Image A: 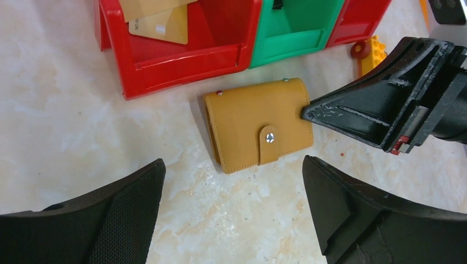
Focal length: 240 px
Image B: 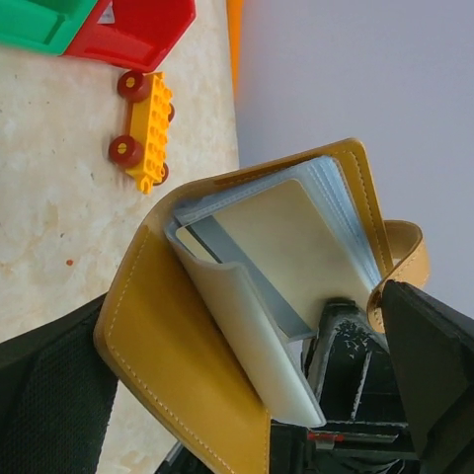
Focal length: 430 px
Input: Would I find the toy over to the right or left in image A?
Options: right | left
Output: right
